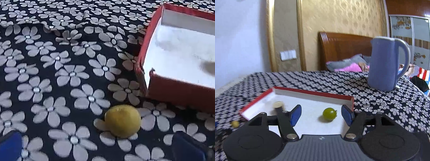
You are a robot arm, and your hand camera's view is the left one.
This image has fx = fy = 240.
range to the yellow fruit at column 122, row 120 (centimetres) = 18
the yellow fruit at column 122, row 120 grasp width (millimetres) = 30
